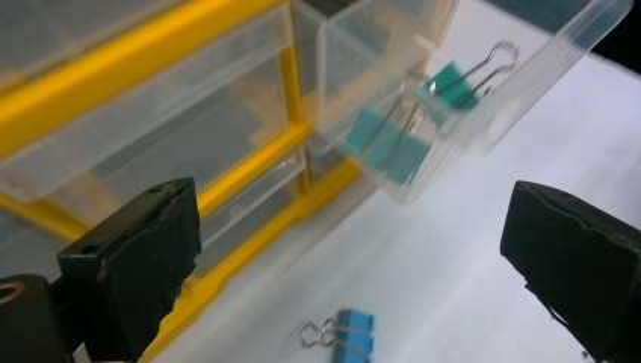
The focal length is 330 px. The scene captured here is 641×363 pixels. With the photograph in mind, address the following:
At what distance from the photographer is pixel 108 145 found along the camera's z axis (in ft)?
0.360

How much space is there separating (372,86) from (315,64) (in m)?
0.031

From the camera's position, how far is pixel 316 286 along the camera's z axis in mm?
273

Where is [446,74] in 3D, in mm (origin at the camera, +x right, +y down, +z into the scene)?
(76, -64, 196)

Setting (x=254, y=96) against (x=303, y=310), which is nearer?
(x=254, y=96)

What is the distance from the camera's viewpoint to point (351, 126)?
17.0 cm

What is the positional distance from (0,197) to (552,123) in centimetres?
43.4

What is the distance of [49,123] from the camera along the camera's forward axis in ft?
0.316

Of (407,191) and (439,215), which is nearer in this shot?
(407,191)

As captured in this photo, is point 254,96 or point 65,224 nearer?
point 65,224

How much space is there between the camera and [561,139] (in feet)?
1.115

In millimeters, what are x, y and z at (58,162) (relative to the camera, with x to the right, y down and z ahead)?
(-83, -6, 103)

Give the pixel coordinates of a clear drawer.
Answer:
(454, 106)

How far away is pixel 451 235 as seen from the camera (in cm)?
29.3

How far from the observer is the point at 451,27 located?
0.426m

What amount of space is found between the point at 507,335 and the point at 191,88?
0.921ft

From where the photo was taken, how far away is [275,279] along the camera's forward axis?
275mm

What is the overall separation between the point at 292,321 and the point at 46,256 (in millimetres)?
176
